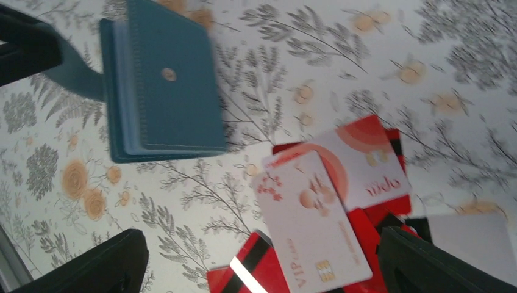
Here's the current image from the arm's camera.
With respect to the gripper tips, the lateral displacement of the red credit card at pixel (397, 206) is 8.1 cm right.
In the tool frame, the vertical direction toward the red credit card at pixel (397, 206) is down.
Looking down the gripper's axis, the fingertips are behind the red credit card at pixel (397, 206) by 6.0 cm.
